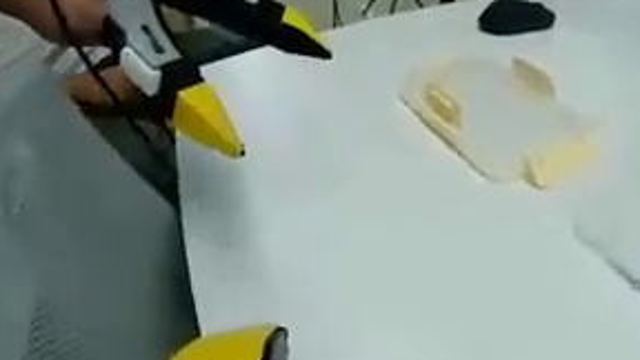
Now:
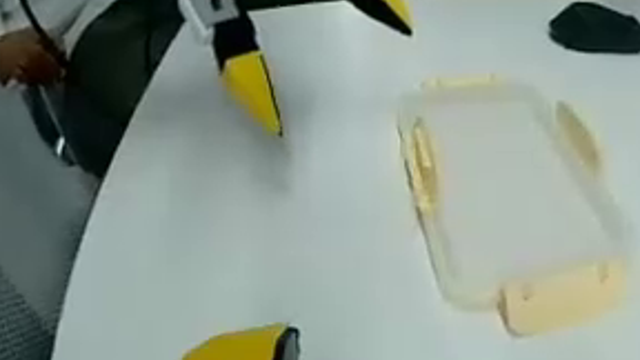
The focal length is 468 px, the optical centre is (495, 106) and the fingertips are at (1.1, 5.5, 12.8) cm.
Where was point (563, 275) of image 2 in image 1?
[557, 145]
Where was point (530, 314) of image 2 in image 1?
[546, 174]
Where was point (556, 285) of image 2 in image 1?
[556, 153]
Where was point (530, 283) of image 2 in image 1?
[540, 156]
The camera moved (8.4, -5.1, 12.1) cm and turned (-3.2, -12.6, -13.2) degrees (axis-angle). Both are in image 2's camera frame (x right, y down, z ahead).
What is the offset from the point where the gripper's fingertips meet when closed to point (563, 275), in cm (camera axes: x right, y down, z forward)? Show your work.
Match in image 1: (557, 145)
Lens distortion: small
Without the rotation = (557, 145) rotated by (3.2, 12.6, 13.2) degrees = (657, 146)
Disparity in y = 146 - 275 = -129 px
Pixels from centre = 146 - 106 = 40 px
Depth = (focal length · move down - pixels from centre · move ahead) / disparity = (468 · (-5.1) - 40 · 12.1) / (-129) = (-2386.8 - 484) / (-129) = -2870.8 / (-129) = 22.3 cm
Right of the camera ≈ 3.4 cm
Down from the camera ≈ 8.4 cm
From the fingertips = (right, down, depth) - fingertips = (3.4, 8.4, 22.3) - (1.1, 5.5, 12.8) = (2.3, 2.9, 9.5) cm
Between the fingers? no
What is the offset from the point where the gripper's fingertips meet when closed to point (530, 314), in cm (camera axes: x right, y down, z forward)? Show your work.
Match in image 1: (546, 174)
Lens distortion: too large to triangulate
Depth by eye ≈ 20.2 cm
Right of the camera ≈ 1.6 cm
Down from the camera ≈ 9.6 cm
From the fingertips = (right, down, depth) - fingertips = (1.6, 9.6, 20.2) - (1.1, 5.5, 12.8) = (0.5, 4.1, 7.4) cm
Between the fingers? no
